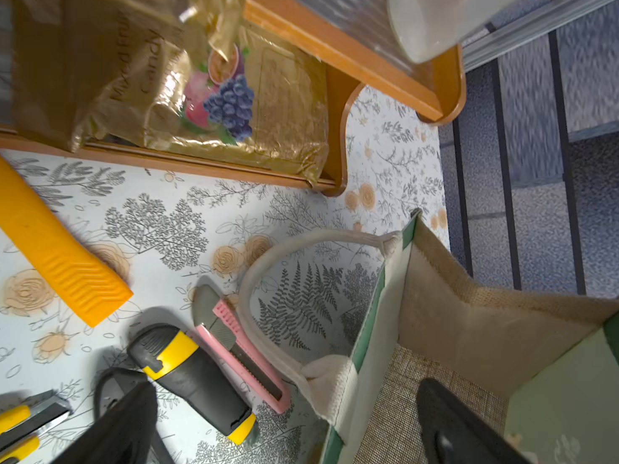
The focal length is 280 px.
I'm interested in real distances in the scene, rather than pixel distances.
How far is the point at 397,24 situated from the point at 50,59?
234 mm

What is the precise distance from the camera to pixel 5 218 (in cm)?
16.2

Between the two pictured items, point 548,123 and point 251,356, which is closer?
point 251,356

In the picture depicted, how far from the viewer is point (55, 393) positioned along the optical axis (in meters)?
0.181

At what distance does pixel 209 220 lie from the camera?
268 mm

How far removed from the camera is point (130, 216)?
221 millimetres

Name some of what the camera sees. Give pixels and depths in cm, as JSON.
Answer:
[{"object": "pink art knife", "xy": [242, 351], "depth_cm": 27.4}]

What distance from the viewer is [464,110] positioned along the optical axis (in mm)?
694

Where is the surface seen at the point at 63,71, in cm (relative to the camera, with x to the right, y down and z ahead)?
(-15.2, -9.3, 16.1)

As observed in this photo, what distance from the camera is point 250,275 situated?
0.957ft

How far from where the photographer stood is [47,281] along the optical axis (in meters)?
0.174

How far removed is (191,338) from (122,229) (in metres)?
0.108

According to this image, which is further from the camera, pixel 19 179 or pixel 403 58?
pixel 403 58

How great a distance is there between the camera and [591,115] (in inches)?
21.44

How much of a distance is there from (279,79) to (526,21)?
59.2cm

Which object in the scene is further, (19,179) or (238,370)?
(238,370)

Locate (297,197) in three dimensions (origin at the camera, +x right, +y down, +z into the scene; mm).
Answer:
(-16, -39, 350)

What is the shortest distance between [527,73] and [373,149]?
39.2 cm
